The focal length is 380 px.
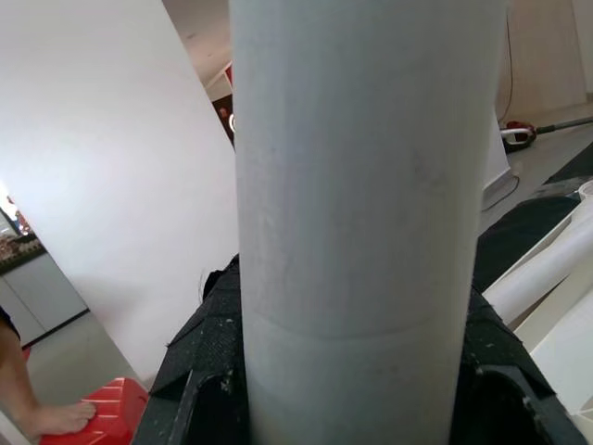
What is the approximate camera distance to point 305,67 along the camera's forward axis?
0.049m

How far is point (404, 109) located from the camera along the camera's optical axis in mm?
48

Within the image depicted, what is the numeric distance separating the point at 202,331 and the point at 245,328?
0.037ft

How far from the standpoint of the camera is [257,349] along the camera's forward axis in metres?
0.057

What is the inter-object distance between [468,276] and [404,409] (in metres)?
0.022

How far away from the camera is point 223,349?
6.2 cm

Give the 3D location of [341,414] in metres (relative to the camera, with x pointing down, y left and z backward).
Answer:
(0.028, -0.007, -0.054)

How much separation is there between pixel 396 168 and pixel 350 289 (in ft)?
0.057

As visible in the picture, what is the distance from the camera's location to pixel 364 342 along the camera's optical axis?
0.170 ft

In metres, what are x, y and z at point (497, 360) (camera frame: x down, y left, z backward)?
(0.023, -0.033, -0.060)

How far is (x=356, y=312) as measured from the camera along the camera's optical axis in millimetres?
51

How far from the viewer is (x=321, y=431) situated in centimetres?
5.5

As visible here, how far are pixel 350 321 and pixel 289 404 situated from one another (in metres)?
0.017

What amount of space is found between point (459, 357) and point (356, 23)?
0.052m

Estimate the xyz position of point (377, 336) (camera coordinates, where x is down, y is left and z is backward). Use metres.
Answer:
(0.016, -0.011, -0.052)

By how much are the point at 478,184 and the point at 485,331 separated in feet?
0.090

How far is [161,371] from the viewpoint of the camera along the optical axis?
0.205 feet

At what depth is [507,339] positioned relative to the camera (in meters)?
0.064
